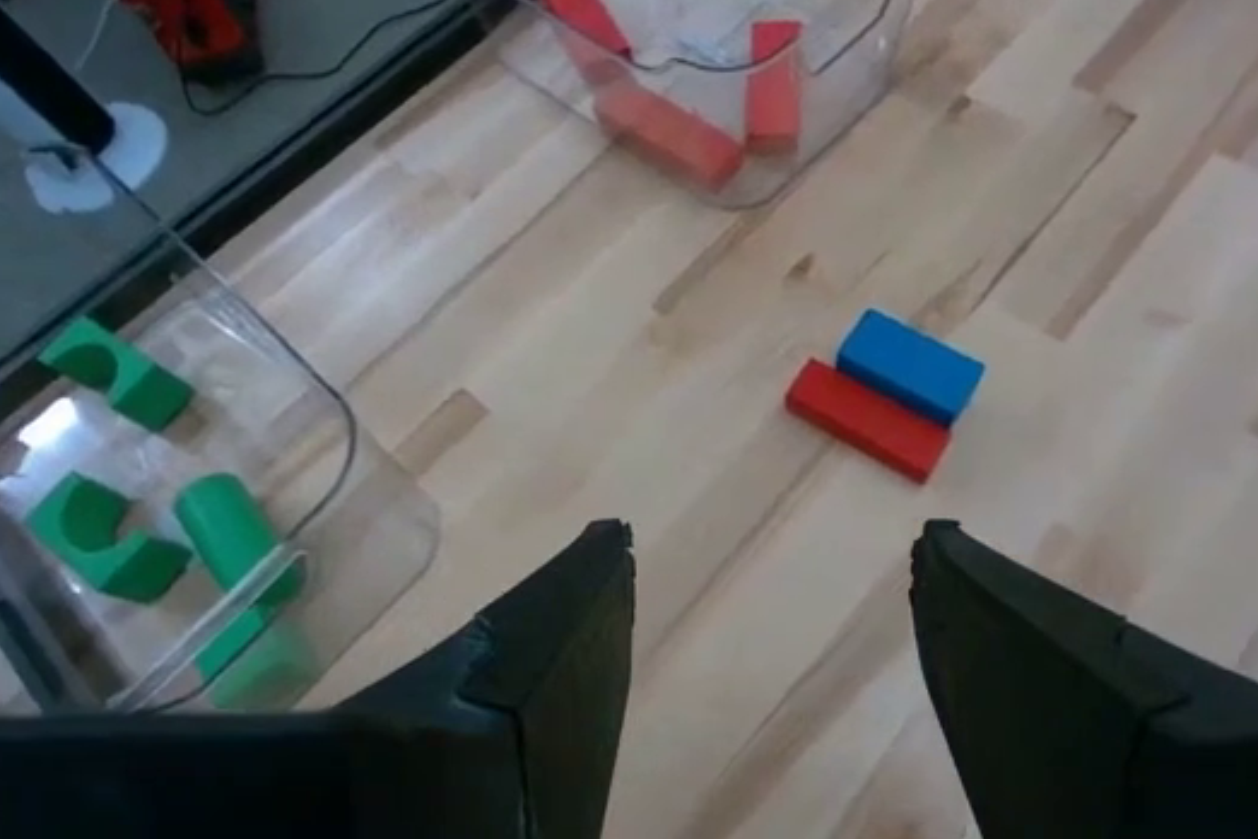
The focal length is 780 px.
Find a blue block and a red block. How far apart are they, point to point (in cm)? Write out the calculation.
Blue block: pixel (902, 362), depth ~ 35.2 cm
Red block: pixel (859, 418), depth ~ 35.7 cm
Gap in the image plane ~ 3.1 cm
Depth gap = 35.7 - 35.2 = 0.5 cm
Distance = sqrt(gap in the image plane**2 + depth gap**2) = sqrt(3.1**2 + 0.5**2) = 3.1 cm
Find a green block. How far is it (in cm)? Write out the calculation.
Location: (87, 353)
Edge pixels: (58, 335), (179, 414)
Apparent span = sqrt((179 - 58)**2 + (414 - 335)**2) = 145 px
Real span ~ 7.1 cm
Distance = focal length * real span / apparent span = 780 * 7.1 / 145 = 38.2 cm
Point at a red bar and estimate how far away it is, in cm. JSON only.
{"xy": [673, 136], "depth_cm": 42.9}
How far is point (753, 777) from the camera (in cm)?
31.2
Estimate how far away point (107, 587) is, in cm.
33.8
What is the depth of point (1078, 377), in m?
0.37
